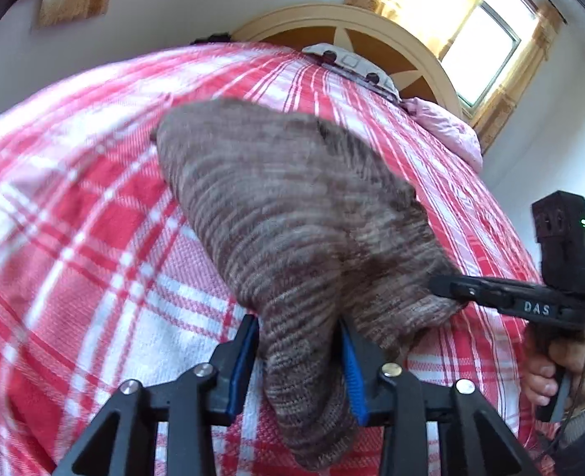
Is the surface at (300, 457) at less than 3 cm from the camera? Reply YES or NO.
NO
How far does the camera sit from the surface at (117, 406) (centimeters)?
5 cm
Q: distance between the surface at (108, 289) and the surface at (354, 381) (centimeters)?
12 cm
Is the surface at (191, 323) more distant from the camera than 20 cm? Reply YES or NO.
NO
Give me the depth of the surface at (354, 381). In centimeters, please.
7 cm
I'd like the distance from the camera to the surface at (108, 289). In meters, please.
0.10 m
